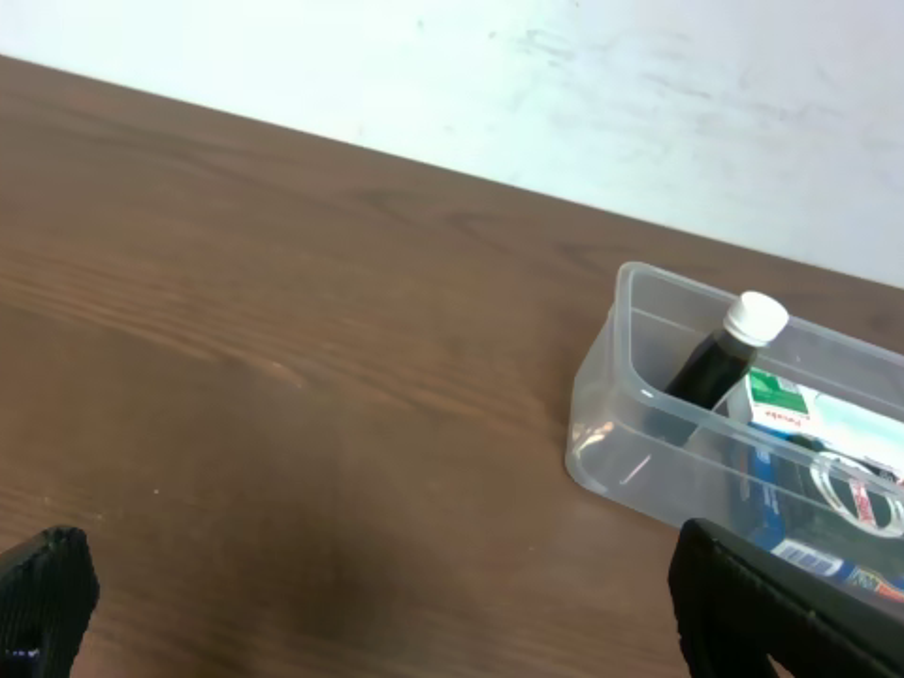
Q1. Would the horizontal pixel coordinate of the centre be smaller than that of the barcode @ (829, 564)?
A1. yes

Q2. To slide the barcode toward the centre of the photo, which side of it should I push, left or right?
A2. right

